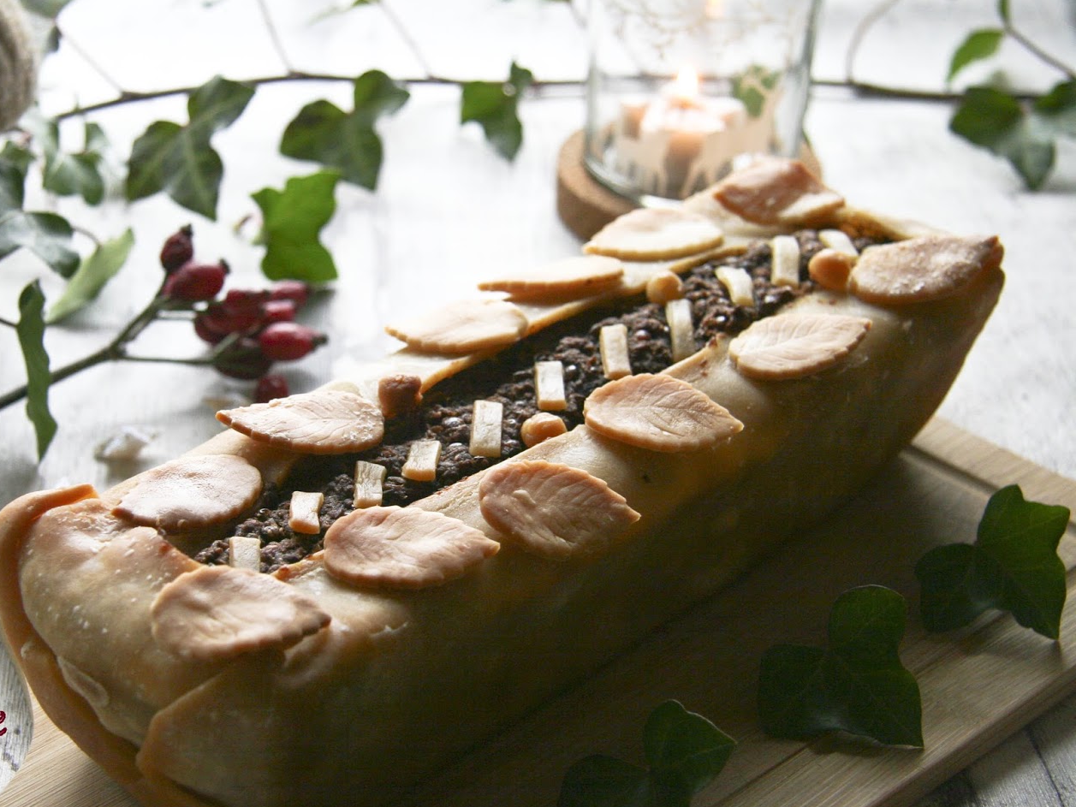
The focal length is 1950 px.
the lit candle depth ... 0.614 m
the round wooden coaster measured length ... 0.085 m
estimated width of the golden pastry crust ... 0.085 m
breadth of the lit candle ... 0.049 m
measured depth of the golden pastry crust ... 0.435 m
